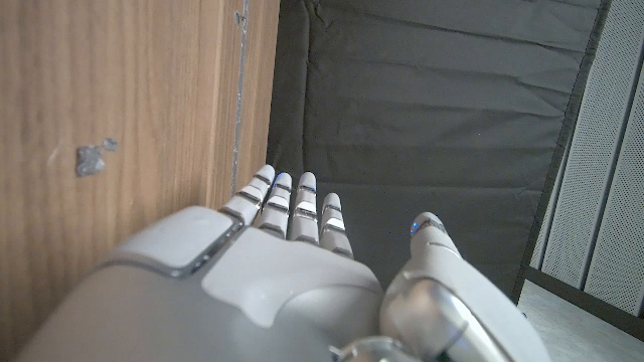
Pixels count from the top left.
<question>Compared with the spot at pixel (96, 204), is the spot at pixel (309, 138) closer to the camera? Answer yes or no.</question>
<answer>no</answer>
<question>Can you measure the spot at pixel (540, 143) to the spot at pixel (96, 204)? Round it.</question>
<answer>approx. 91 cm</answer>
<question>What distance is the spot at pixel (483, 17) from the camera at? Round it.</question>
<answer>approx. 56 cm</answer>
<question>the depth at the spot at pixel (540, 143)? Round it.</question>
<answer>approx. 64 cm</answer>
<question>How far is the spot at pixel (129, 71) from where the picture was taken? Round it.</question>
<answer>approx. 11 cm</answer>
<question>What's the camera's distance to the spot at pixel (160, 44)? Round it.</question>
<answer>approx. 13 cm</answer>
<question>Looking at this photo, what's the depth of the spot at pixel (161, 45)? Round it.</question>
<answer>approx. 14 cm</answer>
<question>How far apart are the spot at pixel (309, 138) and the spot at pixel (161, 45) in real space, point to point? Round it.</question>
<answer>approx. 44 cm</answer>
